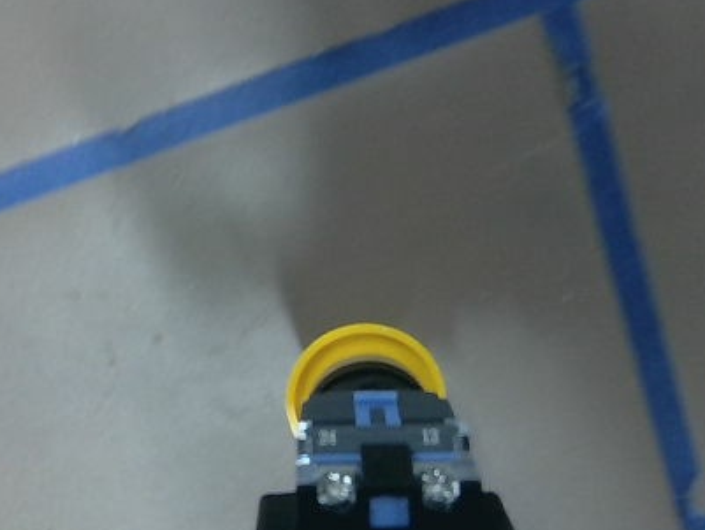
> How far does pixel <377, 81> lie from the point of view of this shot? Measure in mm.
219
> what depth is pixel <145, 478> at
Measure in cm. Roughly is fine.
24
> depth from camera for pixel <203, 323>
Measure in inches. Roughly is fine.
9
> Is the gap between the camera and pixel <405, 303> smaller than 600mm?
yes
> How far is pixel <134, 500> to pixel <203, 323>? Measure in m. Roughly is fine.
0.06
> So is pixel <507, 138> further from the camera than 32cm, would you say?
no
